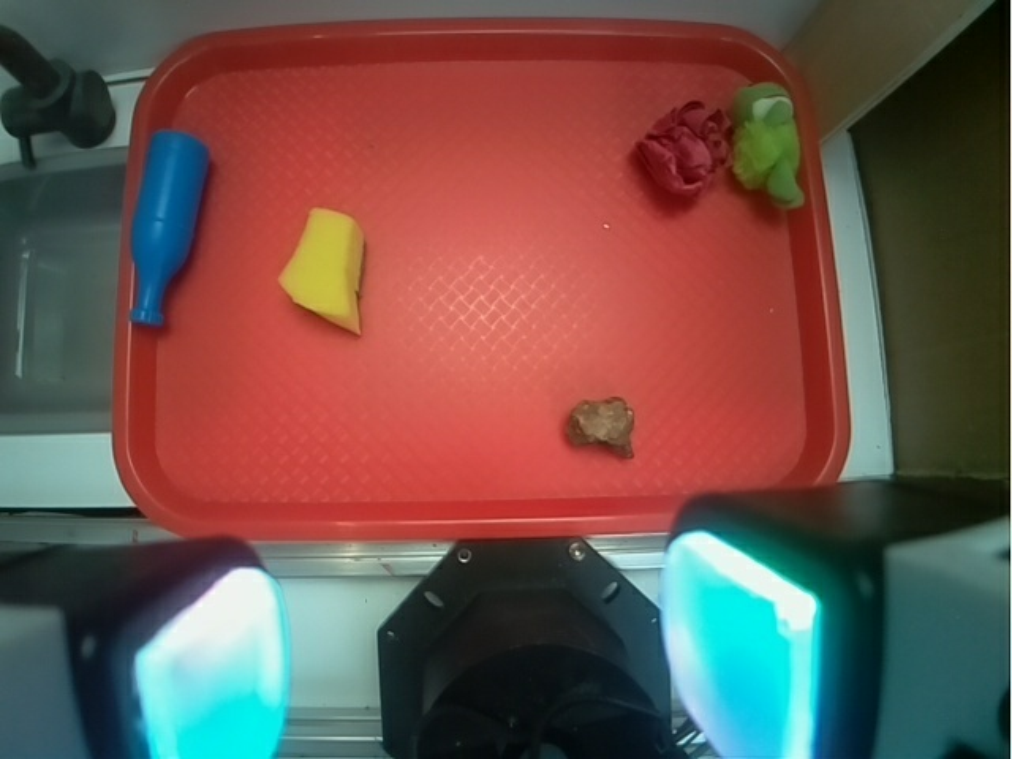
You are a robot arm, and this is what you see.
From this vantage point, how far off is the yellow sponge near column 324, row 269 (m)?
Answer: 0.268 m
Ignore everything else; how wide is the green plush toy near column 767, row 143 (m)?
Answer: 0.034 m
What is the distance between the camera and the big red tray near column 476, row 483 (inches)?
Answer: 11.4 in
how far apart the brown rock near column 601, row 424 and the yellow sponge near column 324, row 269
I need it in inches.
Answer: 6.5 in
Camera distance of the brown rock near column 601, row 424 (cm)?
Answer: 27.3 cm
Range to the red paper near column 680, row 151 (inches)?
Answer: 10.8 in
